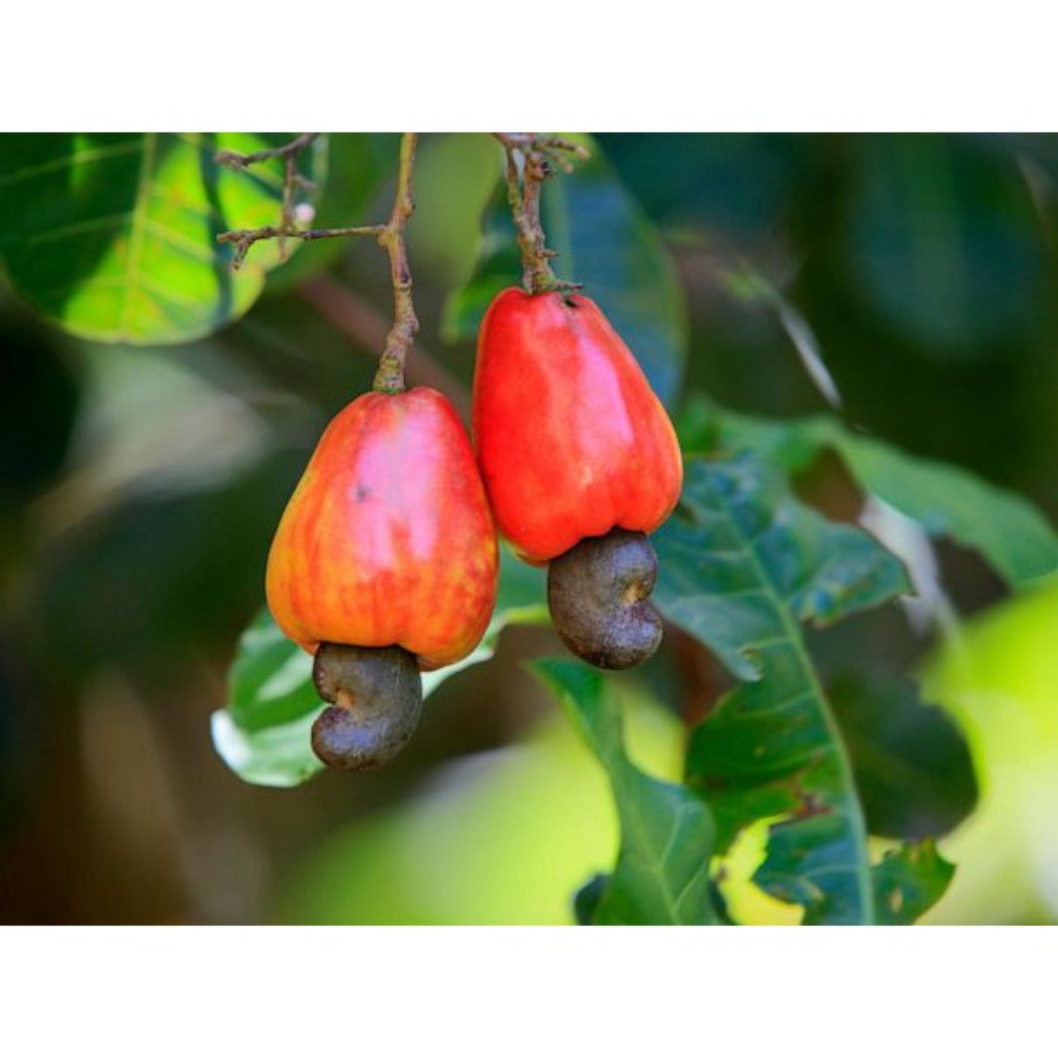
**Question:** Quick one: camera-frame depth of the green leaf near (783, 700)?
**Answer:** ~0.742 metres.

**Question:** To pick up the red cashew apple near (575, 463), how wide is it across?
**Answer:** ~0.045 metres.

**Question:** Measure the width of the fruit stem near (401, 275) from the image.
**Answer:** ~0.004 metres.

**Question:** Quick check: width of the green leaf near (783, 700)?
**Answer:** ~0.078 metres.

